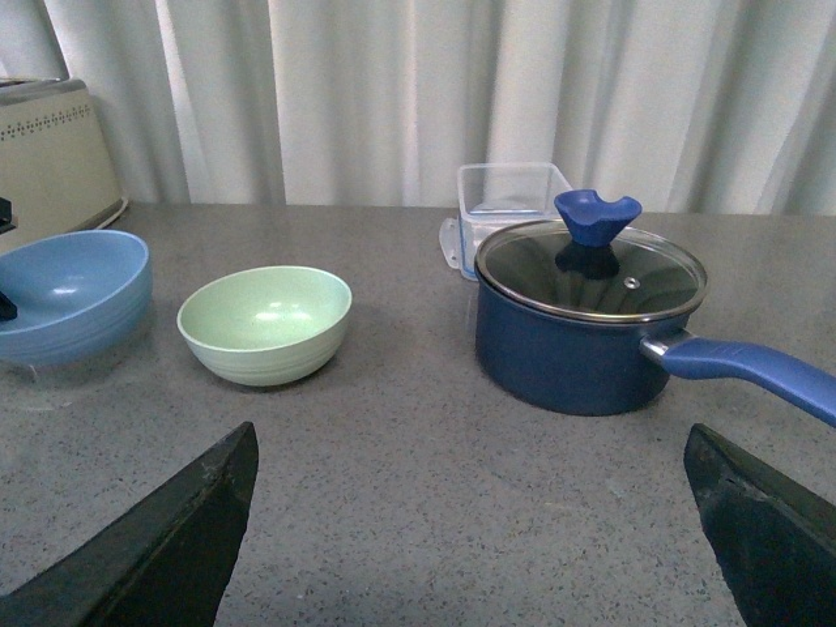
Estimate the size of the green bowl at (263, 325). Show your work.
True size ~ 12.4 cm
Edges: (178, 326), (346, 326)
Size in pixels = 346 - 178 = 168 px
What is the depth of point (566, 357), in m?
0.349
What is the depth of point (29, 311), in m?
0.431
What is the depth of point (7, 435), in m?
0.363
